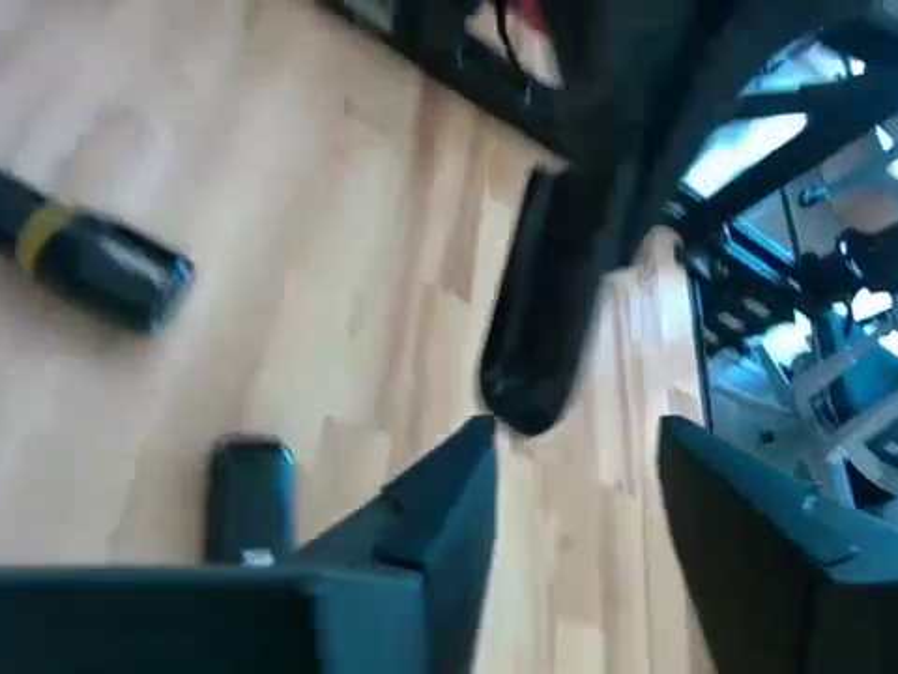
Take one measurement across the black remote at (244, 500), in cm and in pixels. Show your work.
Real size ≈ 4.0 cm
Edges: (208, 500), (292, 500)
Apparent size = 292 - 208 = 84 px
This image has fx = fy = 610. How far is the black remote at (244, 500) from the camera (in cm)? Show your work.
Distance = focal length · real size / apparent size = 610 · 4.0 / 84 = 29.0 cm
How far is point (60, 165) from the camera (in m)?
0.325
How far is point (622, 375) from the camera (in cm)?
59.2
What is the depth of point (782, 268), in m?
0.823
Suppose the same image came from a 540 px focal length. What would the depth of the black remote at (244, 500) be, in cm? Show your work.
Distance = focal length · real size / apparent size = 540 · 4.0 / 84 = 25.7 cm
